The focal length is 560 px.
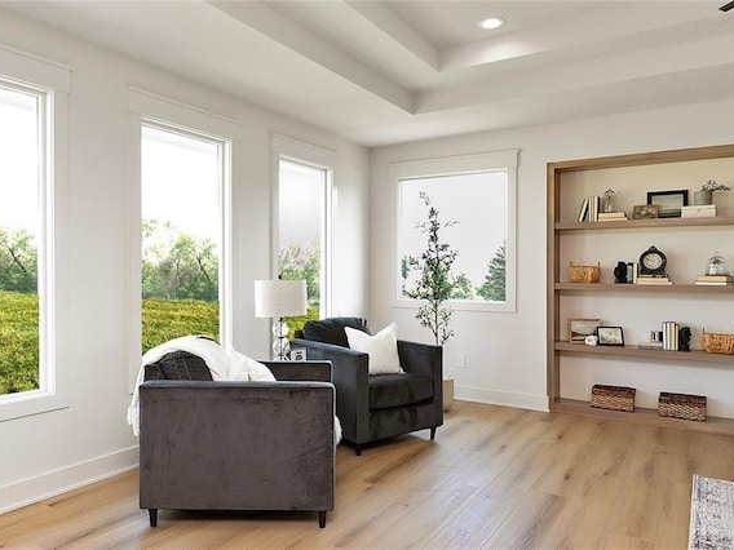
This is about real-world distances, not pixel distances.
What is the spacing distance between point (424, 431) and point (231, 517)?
1.85m

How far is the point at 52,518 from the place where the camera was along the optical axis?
106 inches

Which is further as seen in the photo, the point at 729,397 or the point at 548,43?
the point at 729,397

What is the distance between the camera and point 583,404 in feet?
15.8

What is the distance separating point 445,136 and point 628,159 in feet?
5.22

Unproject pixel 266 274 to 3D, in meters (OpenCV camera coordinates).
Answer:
(-0.78, -0.01, 4.38)

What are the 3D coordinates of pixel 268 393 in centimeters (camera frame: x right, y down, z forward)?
(-46, 54, 258)

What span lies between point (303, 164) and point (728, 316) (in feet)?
11.8

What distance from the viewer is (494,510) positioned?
284cm

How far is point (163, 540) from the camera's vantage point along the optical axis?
2.49 metres

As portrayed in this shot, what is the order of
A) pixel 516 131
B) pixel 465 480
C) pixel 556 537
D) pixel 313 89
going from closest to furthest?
pixel 556 537, pixel 465 480, pixel 313 89, pixel 516 131

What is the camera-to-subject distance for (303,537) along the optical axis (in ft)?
8.26

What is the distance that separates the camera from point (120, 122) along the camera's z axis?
130 inches

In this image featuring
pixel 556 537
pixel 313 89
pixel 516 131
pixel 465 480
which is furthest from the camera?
pixel 516 131

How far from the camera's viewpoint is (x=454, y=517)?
2.76m

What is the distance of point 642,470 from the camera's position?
3432mm

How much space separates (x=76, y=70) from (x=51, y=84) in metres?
0.19

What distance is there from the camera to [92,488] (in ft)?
10.1

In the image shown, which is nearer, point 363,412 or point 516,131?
point 363,412

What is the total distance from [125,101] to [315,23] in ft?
4.01

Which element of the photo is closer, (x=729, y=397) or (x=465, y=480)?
(x=465, y=480)

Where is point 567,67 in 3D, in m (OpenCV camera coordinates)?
(1.39, -1.43, 3.90)

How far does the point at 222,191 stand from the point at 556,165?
279cm
